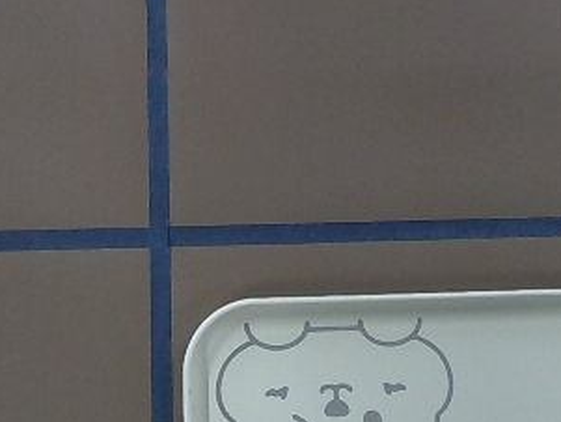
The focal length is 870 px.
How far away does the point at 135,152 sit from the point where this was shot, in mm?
Around 426 millimeters

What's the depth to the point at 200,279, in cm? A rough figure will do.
Around 42 centimeters

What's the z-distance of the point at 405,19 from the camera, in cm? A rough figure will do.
Around 44 centimeters

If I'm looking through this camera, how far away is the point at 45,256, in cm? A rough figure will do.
Around 42 centimeters

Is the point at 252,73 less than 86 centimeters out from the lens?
Yes

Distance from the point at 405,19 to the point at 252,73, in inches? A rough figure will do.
Around 3 inches

